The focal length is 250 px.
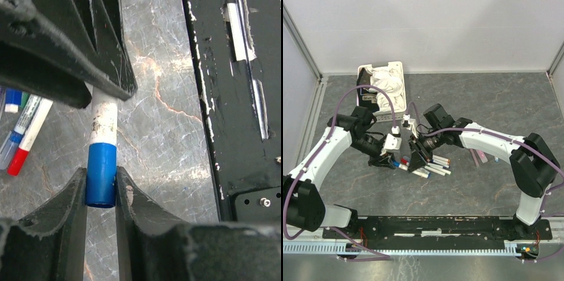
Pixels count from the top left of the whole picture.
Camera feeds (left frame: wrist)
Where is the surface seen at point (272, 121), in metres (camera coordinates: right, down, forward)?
(0.155, -0.022, 0.326)

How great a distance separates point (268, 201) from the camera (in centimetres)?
31.8

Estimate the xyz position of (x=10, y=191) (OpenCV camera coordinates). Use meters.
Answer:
(-0.142, 0.056, 0.259)

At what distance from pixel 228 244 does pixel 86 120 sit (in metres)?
0.257

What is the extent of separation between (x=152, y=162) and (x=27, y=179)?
14.1cm

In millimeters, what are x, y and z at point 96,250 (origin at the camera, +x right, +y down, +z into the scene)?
(-50, 124, 280)

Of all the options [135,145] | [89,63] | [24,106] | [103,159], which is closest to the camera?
[89,63]

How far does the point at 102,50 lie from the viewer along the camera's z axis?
0.114 meters

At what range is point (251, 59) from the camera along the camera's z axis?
321 millimetres

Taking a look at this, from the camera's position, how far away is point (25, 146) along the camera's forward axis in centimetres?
25.4

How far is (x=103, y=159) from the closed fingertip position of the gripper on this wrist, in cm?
2.5

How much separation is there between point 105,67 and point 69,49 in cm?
2.9

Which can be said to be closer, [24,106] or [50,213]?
[50,213]

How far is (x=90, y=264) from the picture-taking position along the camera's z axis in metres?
0.278

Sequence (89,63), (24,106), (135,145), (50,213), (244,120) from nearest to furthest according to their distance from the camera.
(50,213) < (89,63) < (24,106) < (135,145) < (244,120)

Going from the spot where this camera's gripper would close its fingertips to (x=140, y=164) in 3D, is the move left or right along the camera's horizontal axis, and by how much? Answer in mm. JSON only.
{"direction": "right", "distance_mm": 23}

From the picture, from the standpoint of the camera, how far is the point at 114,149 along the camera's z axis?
0.130m

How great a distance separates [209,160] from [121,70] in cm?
21.6

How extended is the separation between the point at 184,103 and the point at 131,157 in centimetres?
8.8

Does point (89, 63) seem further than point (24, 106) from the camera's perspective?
No

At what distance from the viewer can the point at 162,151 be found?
0.979 ft

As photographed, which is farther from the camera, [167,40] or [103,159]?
[167,40]

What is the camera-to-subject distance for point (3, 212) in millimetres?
257

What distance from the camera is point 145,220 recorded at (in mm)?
75

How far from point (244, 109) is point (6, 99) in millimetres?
270

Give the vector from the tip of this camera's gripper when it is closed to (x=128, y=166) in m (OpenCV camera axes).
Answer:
(0.009, 0.011, 0.142)

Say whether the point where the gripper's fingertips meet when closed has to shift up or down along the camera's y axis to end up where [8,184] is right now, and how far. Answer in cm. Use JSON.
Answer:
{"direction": "down", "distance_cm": 2.9}
